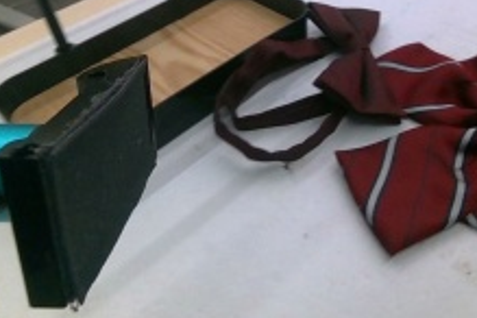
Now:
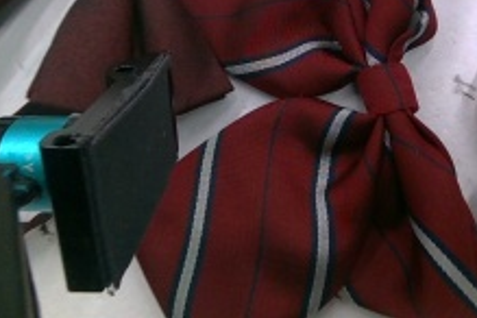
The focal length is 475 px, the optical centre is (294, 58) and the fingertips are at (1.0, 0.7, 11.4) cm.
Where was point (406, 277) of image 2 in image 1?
out of view
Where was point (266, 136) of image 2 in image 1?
[425, 139]
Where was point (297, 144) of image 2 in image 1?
[443, 144]
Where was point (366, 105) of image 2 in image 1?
out of view
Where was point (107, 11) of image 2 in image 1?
[350, 69]
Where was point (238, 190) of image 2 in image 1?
[409, 162]
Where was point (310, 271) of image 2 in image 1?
[451, 201]
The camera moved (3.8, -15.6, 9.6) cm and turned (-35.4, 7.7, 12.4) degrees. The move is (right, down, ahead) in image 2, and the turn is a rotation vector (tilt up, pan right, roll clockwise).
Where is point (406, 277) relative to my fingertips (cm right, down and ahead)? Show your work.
In image 1: out of view, so can't triangulate
Estimated depth ≈ 13.6 cm
Right of the camera = (x - centre x) * depth / focal length = (406 - 294) * 13.6 / 475 = 3.2 cm
Down from the camera = (y - centre y) * depth / focal length = (277 - 58) * 13.6 / 475 = 6.3 cm
Offset = (right, down, depth) - fingertips = (3.2, 6.3, 13.6) - (1.0, 0.7, 11.4) = (2.2, 5.6, 2.2) cm
Would closing now pinch that exact spot? no
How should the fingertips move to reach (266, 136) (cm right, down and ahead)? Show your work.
In image 1: (425, 139)
Lens distortion: small
With the camera's turn undone = (425, 139) rotated by (35.4, -7.7, -12.4) degrees = (348, -194)
Disparity in y = -194 - 136 = -330 px
Pixels from centre = -194 - 58 = -252 px
Depth = (focal length * move down - pixels from centre * move ahead) / disparity = (475 * (-15.6) - (-252) * 9.6) / (-330) = (-7410 - (-2419.2)) / (-330) = -4990.8 / (-330) = 15.1 cm
Right of the camera = (x - centre x) * depth / focal length = (266 - 294) * 15.1 / 475 = -0.9 cm
Down from the camera = (y - centre y) * depth / focal length = (136 - 58) * 15.1 / 475 = 2.5 cm
Offset = (right, down, depth) - fingertips = (-0.9, 2.5, 15.1) - (1.0, 0.7, 11.4) = (-1.9, 1.8, 3.7) cm
Would closing now pinch that exact spot? no
